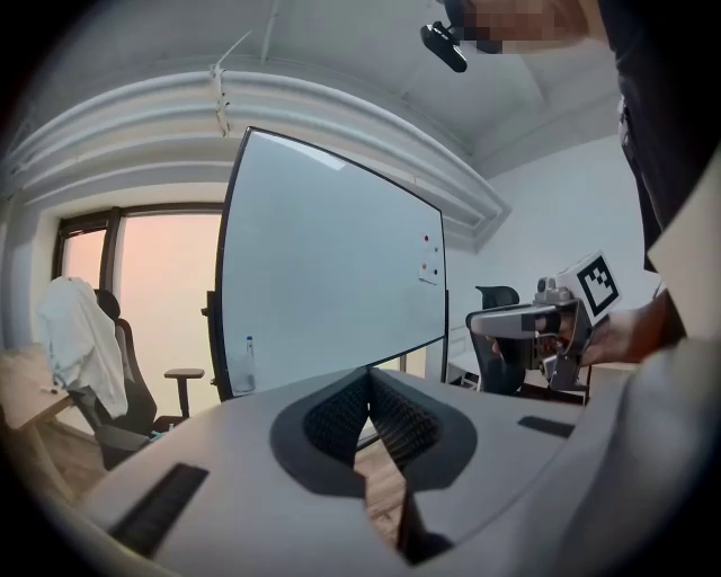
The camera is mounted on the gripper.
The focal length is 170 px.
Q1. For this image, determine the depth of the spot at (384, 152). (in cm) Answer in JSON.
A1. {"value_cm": 87.8}

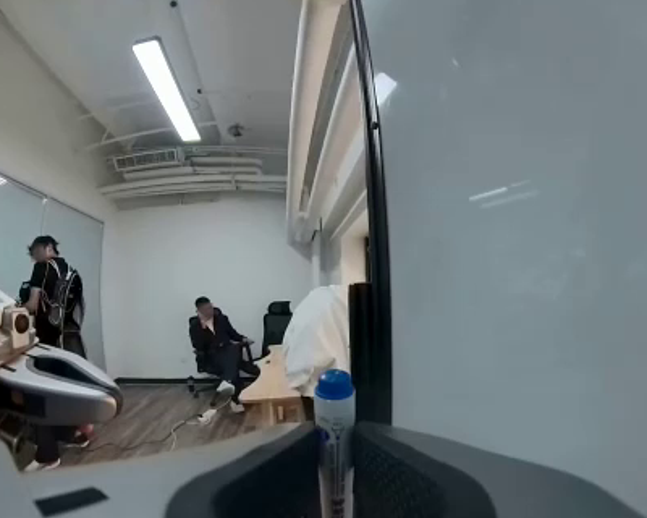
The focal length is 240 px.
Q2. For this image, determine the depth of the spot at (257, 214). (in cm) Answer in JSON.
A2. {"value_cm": 337.3}

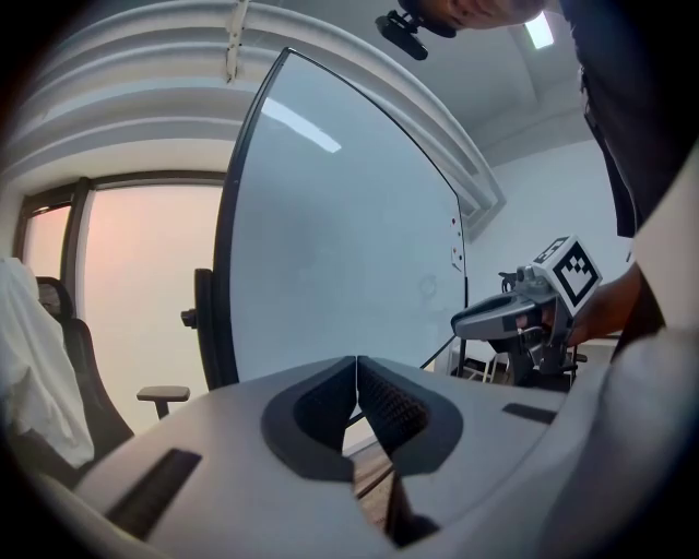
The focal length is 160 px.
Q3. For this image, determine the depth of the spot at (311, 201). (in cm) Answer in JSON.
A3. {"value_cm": 24.6}

